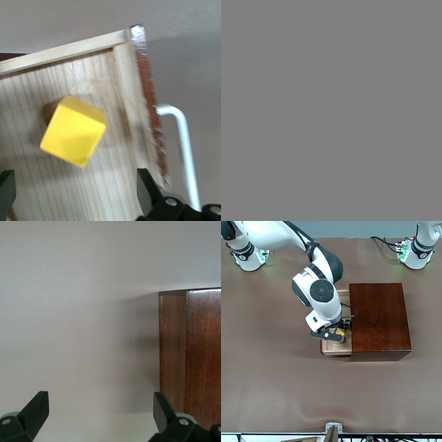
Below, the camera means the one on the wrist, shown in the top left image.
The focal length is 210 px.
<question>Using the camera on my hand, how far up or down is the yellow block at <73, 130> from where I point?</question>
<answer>Up: 3 cm</answer>
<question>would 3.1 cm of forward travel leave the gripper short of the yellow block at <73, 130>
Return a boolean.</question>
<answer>False</answer>
